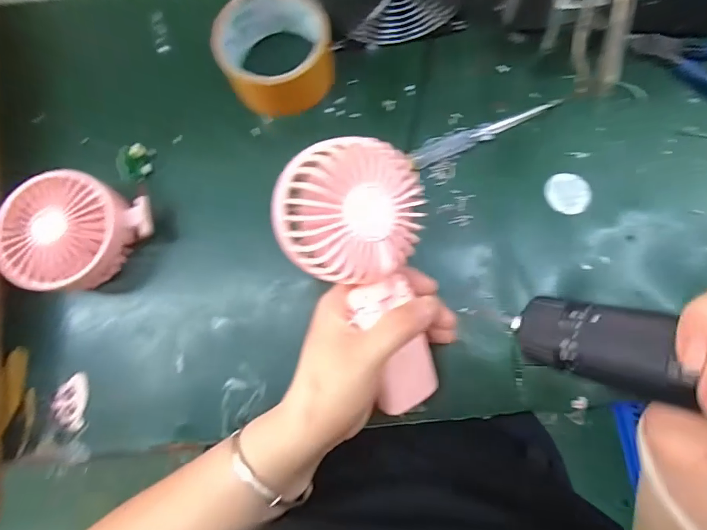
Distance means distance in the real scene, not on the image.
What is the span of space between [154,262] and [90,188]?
7.4cm

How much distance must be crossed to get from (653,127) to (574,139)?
0.065 meters

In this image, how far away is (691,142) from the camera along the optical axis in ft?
1.053

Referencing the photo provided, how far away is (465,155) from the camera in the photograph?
33.5 cm

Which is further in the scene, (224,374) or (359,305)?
(224,374)

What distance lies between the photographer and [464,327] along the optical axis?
31.5 centimetres

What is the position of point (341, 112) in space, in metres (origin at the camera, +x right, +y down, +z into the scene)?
(-0.010, -0.134, 0.357)

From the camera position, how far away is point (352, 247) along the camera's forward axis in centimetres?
23.3

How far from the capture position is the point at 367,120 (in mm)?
352

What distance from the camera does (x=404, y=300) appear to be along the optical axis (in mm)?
266

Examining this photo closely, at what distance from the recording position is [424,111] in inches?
13.67

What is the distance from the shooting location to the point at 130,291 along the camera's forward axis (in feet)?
1.142

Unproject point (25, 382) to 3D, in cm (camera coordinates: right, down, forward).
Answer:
(-25.9, 9.2, 33.3)

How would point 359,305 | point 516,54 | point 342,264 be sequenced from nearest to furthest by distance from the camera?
point 342,264 < point 359,305 < point 516,54

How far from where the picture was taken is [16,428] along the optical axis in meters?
0.324

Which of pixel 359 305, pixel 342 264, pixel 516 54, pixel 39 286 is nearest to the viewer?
pixel 342 264

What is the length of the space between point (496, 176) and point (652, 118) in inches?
5.36

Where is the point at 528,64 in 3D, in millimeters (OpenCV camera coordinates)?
(149, -171, 341)

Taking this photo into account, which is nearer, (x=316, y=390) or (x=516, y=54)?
(x=316, y=390)

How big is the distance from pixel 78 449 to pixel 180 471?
3.62 inches

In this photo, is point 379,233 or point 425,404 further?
point 425,404

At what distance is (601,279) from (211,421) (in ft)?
1.056

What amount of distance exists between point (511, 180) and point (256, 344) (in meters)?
0.243
